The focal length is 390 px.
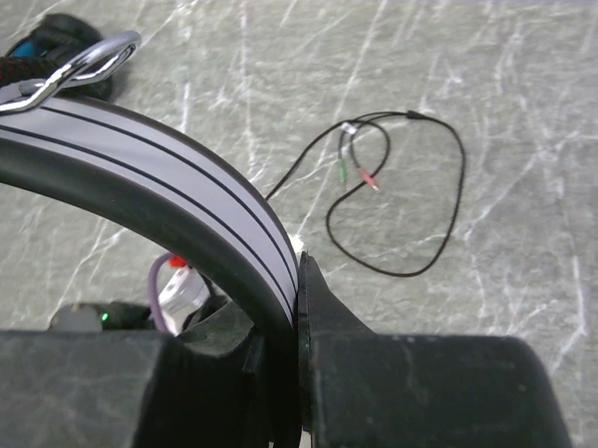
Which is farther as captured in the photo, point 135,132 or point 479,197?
point 479,197

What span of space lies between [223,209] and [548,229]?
1.865 ft

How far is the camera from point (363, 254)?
561 millimetres

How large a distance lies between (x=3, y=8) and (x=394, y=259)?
871 mm

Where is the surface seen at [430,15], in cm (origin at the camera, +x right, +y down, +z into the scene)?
(20.9, -33.4, 61.1)

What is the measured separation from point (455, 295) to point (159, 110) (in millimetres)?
548

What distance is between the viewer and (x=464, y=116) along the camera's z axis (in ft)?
1.879

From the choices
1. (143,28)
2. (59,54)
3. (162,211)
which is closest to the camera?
(162,211)

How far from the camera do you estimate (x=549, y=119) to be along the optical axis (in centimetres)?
55.2

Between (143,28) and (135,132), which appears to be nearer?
(135,132)

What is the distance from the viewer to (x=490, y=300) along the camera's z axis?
523mm

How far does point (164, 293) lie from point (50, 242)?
15.62 inches

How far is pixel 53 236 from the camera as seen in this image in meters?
0.647

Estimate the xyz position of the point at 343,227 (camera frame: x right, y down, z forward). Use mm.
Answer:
(65, 5, 573)

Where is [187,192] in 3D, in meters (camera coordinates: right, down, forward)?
(-0.023, -0.006, 0.080)

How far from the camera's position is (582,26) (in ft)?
1.866

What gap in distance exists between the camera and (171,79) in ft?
2.182

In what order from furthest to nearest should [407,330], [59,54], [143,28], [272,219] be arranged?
[143,28] → [59,54] → [407,330] → [272,219]

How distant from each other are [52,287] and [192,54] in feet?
1.470

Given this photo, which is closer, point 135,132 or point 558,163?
point 135,132

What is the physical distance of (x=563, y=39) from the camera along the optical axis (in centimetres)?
57.0

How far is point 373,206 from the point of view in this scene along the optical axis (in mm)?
571

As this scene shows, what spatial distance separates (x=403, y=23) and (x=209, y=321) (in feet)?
2.163
